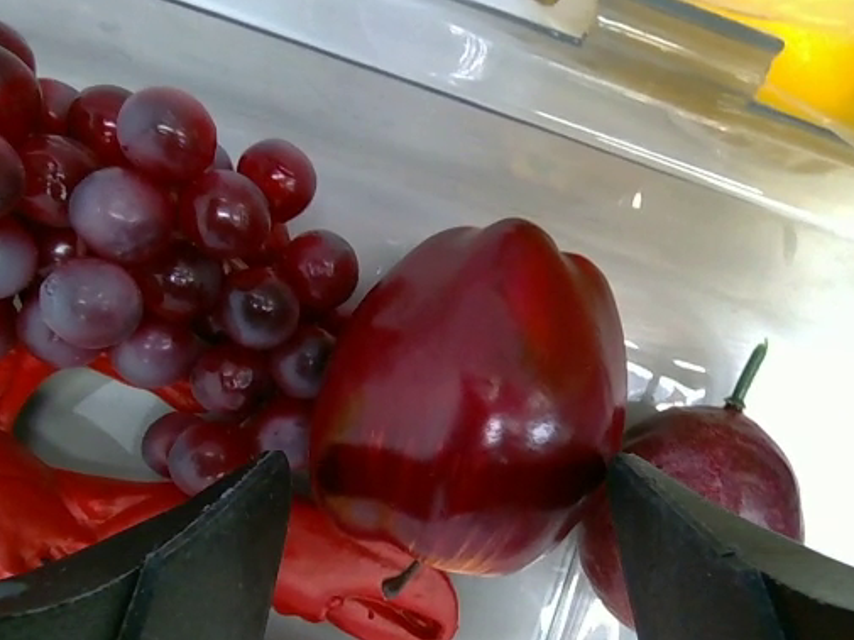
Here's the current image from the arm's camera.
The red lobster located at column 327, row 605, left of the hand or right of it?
left

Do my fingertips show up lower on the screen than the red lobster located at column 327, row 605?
no

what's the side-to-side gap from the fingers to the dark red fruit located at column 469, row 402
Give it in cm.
right by 0.3 cm

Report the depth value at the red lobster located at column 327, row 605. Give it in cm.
18.9 cm

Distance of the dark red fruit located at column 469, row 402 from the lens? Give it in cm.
13.1 cm

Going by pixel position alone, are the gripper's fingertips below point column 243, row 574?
no

